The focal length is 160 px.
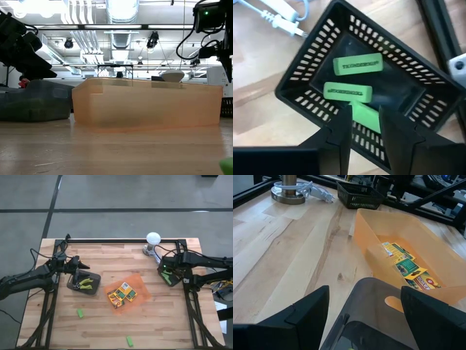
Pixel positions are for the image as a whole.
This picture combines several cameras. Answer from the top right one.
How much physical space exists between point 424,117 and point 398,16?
0.407ft

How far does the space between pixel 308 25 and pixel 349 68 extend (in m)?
0.076

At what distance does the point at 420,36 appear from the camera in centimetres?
19.3

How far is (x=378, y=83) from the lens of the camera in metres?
0.202

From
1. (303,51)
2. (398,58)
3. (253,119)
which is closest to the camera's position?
(303,51)

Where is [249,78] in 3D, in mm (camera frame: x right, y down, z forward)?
(-135, -12, 216)

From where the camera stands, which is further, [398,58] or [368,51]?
[368,51]

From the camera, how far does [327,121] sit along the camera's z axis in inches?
6.61

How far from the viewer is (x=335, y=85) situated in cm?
19.5

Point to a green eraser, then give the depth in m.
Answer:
(364, 116), 0.194 m

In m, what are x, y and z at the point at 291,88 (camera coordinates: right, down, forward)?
(-0.062, 0.001, 0.172)

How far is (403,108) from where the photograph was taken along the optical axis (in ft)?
0.672

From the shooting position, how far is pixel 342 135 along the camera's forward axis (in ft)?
0.218

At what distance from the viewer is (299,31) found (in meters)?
0.183

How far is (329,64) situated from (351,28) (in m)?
0.051

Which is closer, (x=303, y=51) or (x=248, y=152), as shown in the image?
(x=248, y=152)

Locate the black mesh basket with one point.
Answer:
[310,53]

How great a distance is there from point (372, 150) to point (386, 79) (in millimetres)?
87

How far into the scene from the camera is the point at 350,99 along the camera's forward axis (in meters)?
0.195
